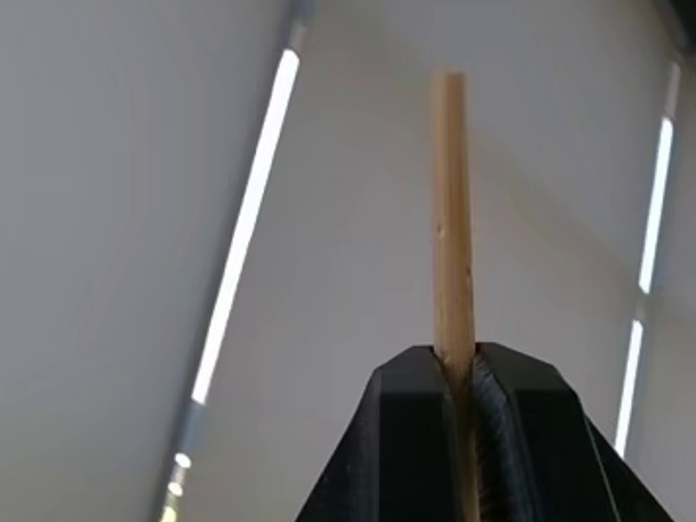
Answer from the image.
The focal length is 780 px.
> How far off is the spot at (298, 79) from the spot at (599, 438)?
(A) 41.9 inches
(B) 10.5 inches
(C) 21.0 inches
(A)
> How far is the spot at (599, 438) from where the picture was taken?
(A) 1.4 inches
(B) 0.7 inches
(C) 0.3 inches
(D) 2.9 inches
(D)
> the spot at (386, 378) or the spot at (298, 79) nearer to camera
(A) the spot at (386, 378)
(B) the spot at (298, 79)
(A)
> Give the 3D distance separating the spot at (386, 378) and the spot at (436, 360).
(A) 0.4 inches
(B) 1.0 inches
(A)
> Does the spot at (436, 360) appear closer to the camera than the spot at (227, 329) in this picture?
(A) No
(B) Yes
(B)
> Need depth of the spot at (192, 325) from the camera.
(A) 110.8 inches
(B) 77.7 inches
(C) 54.5 inches
(D) 38.2 inches
(D)
> Find the depth of the spot at (178, 395).
(A) 66.9 inches
(B) 37.6 inches
(C) 21.2 inches
(B)
> Say how far the spot at (192, 325) is from the spot at (227, 329).
(A) 1.0 inches
(B) 0.5 inches
(C) 2.1 inches
(C)
